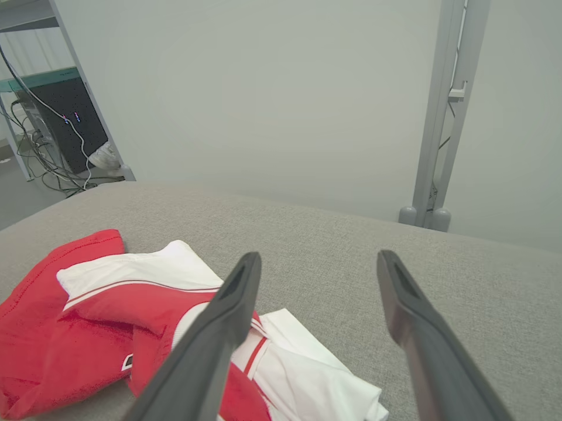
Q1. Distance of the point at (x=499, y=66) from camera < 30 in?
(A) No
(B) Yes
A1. (B) Yes

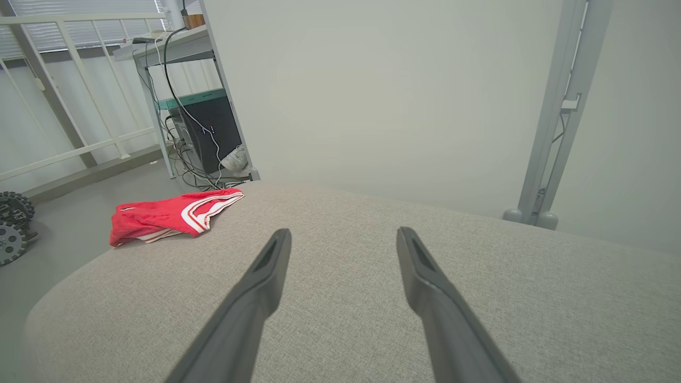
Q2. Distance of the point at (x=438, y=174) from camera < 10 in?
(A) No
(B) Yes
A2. (A) No

